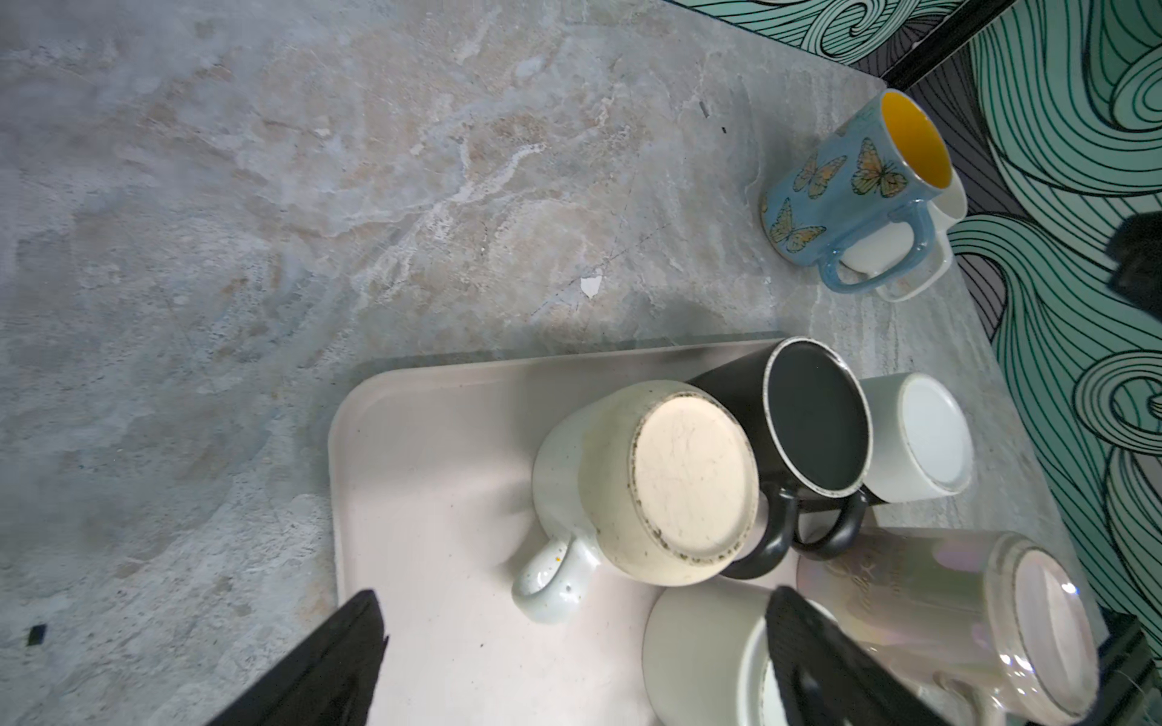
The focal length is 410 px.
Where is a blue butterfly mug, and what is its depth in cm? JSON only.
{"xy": [865, 183], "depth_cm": 31.2}
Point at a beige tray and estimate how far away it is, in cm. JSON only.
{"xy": [437, 434], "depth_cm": 22.7}
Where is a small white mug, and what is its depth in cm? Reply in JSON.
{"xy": [922, 447], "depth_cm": 22.9}
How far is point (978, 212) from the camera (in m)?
0.578
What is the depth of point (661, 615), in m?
0.240
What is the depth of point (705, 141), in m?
0.397
